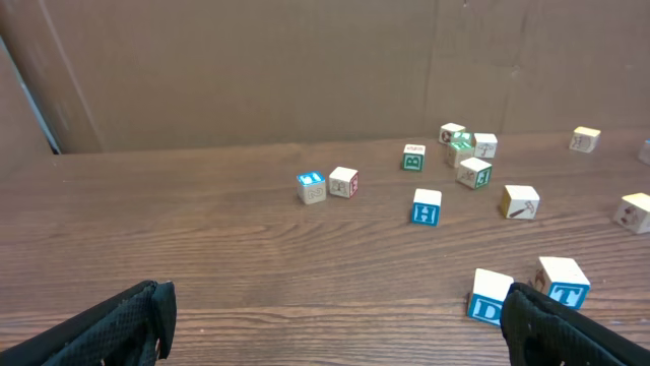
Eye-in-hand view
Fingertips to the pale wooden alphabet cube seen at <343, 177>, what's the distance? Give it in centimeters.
34.8 cm

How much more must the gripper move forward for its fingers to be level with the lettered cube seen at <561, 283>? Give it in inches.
5.3 in

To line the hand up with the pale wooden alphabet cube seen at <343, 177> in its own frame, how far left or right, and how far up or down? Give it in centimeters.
2.3 cm to the right / 11.4 cm down

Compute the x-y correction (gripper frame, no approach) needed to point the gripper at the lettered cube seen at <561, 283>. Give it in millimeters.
193 mm to the right / 119 mm down

